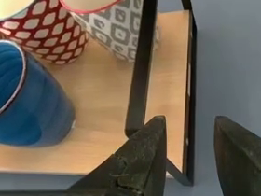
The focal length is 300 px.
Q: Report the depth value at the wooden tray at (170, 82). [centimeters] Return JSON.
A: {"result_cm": 32.8}
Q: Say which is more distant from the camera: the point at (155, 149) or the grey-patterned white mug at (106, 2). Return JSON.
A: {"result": "grey-patterned white mug at (106, 2)"}
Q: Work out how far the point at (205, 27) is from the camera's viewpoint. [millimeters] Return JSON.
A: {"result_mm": 395}
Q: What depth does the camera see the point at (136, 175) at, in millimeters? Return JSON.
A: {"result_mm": 65}
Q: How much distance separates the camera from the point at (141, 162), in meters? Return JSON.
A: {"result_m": 0.071}
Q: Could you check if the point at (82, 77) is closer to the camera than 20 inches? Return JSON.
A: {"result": true}
